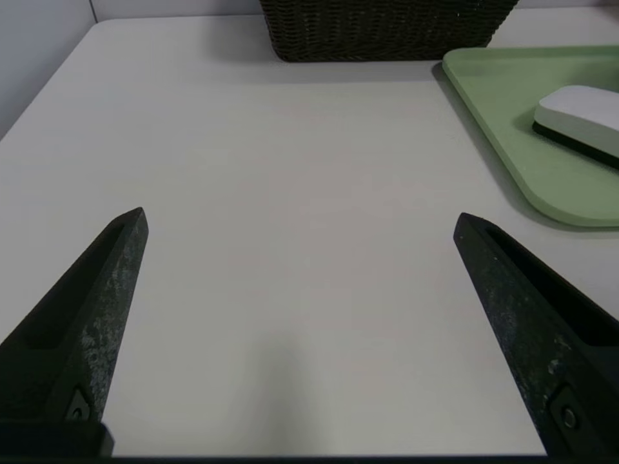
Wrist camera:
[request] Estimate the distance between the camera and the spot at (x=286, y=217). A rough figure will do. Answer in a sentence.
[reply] In camera coordinates, the spot at (x=286, y=217) has a depth of 0.29 meters.
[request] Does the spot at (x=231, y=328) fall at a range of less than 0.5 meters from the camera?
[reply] yes
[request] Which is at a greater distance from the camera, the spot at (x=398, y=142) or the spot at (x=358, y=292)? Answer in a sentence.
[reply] Comparing the spot at (x=398, y=142) with the spot at (x=358, y=292), the object at greater depth is the spot at (x=398, y=142).
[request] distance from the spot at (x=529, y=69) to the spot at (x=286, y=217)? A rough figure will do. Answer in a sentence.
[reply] A string stretched from the spot at (x=529, y=69) to the spot at (x=286, y=217) would measure 0.33 meters.
